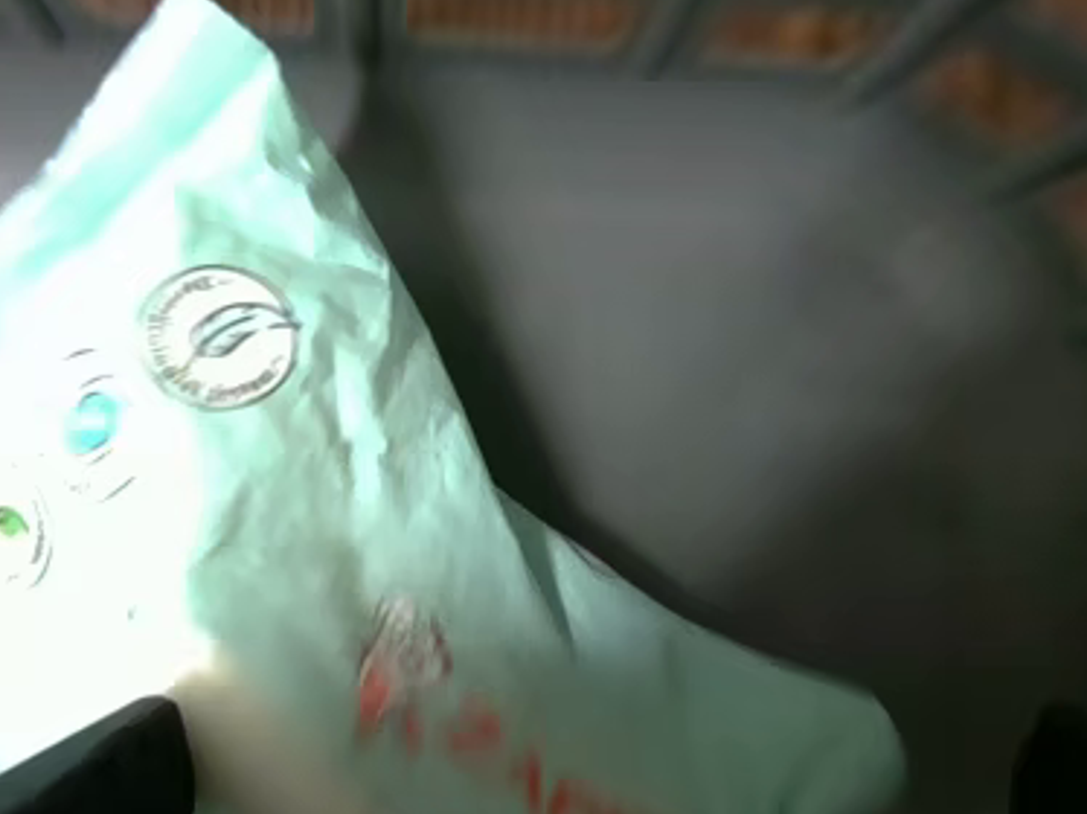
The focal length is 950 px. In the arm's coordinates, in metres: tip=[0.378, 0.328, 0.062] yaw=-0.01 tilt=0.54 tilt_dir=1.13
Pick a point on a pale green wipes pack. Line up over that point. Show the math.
Pale green wipes pack: pixel (138, 495)
Spot straight below the gripper: (522, 664)
Gap right in the image ~ -0.045 m
Gap up in the image ~ 0.026 m
Image right, in the arm's axes = (cos(yaw), sin(yaw)) = (cos(-0.01), sin(-0.01)) = (1.000, -0.010)
Image up, in the arm's axes = (-sin(yaw), cos(yaw)) = (0.010, 1.000)
Move = gap right * image right + gap up * image up = -0.045 * (1.000, -0.010) + 0.026 * (0.010, 1.000) = (-0.045, 0.026) m
Goal = tip + move = (0.378, 0.328) + (-0.045, 0.026) = (0.333, 0.354) m
Length of the move = sqrt((-0.045)**2 + 0.026**2) = 0.052 m
Already lined up (within 0.02 m)? 0.052 >= 0.02, so no
